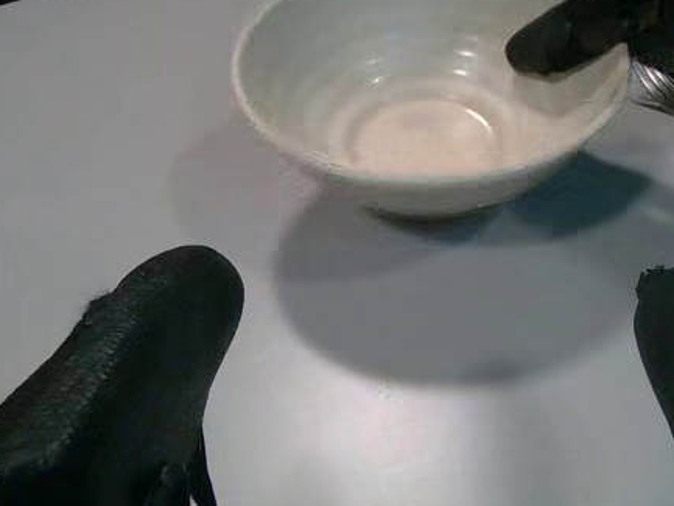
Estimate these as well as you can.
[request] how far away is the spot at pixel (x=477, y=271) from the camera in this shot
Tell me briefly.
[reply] From the viewpoint of this photo, the spot at pixel (x=477, y=271) is 26.1 cm away.
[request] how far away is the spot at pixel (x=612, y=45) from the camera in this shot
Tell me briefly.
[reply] From the viewpoint of this photo, the spot at pixel (x=612, y=45) is 24.0 cm away.
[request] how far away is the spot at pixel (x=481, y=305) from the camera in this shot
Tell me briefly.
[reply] From the viewpoint of this photo, the spot at pixel (x=481, y=305) is 24.9 cm away.
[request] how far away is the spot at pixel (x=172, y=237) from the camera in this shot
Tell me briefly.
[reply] From the viewpoint of this photo, the spot at pixel (x=172, y=237) is 30.3 cm away.
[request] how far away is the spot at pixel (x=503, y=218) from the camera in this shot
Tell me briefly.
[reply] From the viewpoint of this photo, the spot at pixel (x=503, y=218) is 28.1 cm away.
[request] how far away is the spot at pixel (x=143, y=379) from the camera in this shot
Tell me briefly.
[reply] From the viewpoint of this photo, the spot at pixel (x=143, y=379) is 7.1 cm away.
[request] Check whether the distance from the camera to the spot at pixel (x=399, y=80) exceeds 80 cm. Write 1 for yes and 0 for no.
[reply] 0
